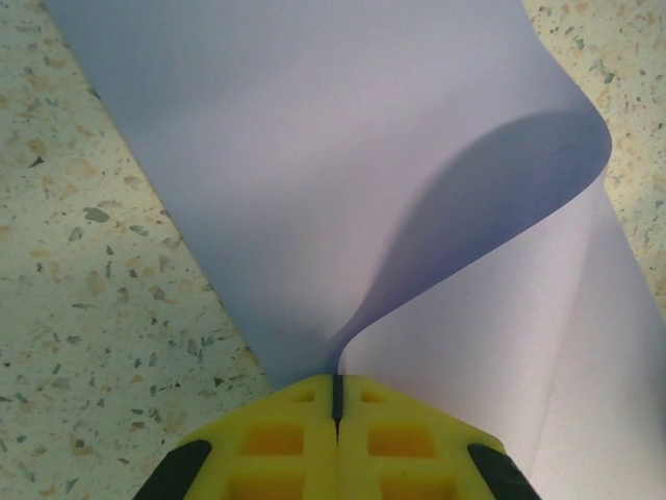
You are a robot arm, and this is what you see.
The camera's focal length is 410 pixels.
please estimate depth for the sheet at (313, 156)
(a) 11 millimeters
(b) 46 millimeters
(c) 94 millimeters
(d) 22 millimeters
c
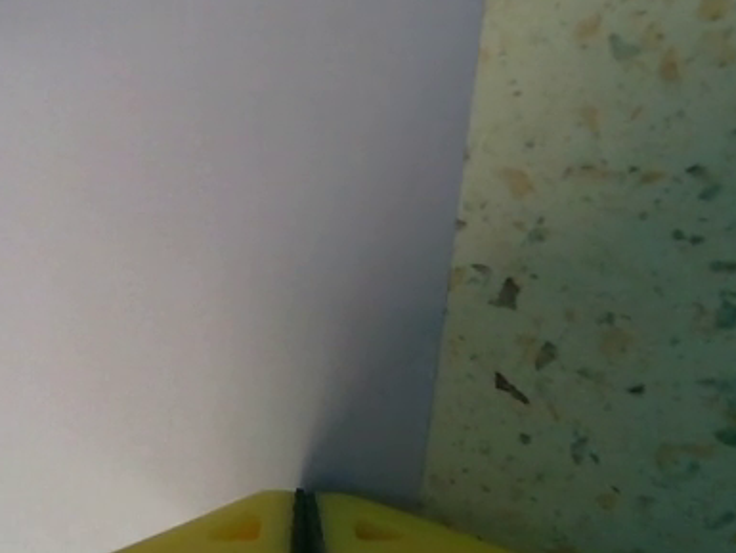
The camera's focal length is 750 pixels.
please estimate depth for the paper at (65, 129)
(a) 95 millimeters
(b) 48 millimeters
a
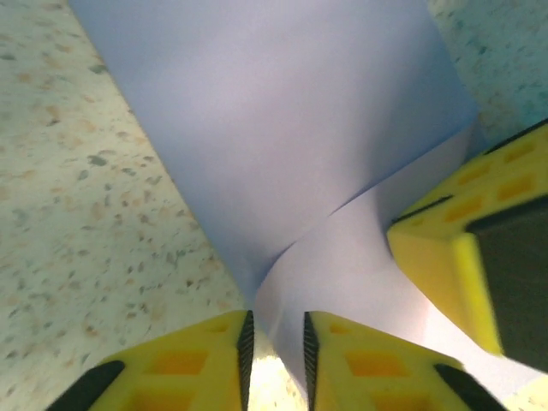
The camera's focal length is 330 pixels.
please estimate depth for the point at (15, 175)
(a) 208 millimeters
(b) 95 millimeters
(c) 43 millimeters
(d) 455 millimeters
b
